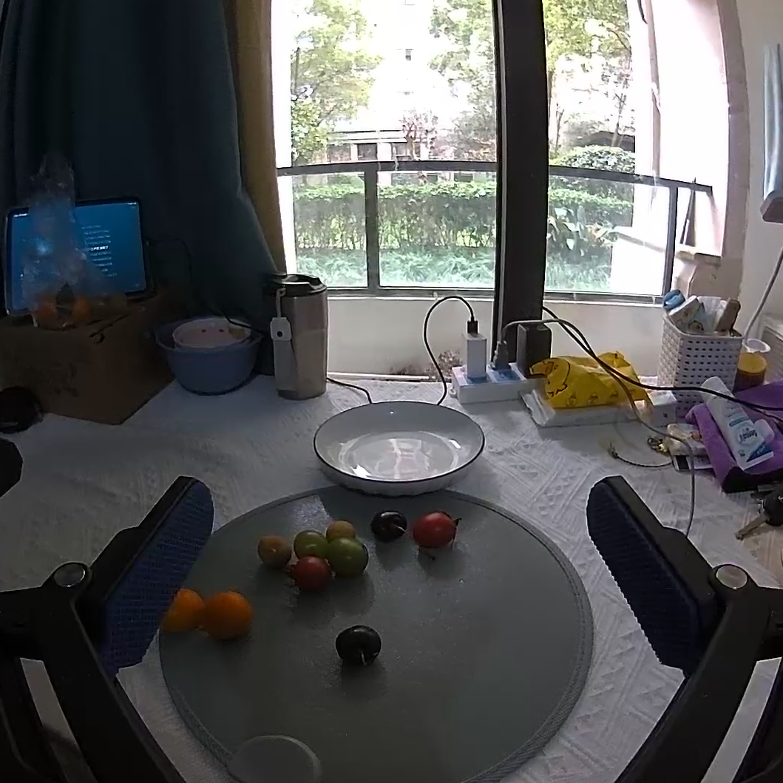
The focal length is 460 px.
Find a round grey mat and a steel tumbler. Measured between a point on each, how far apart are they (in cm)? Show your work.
Round grey mat: pixel (465, 699), depth ≈ 21.5 cm
Steel tumbler: pixel (299, 336), depth ≈ 59.7 cm
Difference in the image plane ≈ 28.8 cm
Depth difference = 59.7 − 21.5 = 38.2 cm
Total distance = √(difference in the image plane² + depth difference²) = √(28.8² + 38.2²) = 47.8 cm
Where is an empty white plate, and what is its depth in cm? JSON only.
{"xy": [398, 447], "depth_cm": 49.7}
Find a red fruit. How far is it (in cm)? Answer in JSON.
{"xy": [433, 530], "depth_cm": 34.2}
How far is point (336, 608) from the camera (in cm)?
29.0
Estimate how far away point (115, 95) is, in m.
0.548
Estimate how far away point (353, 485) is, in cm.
40.7
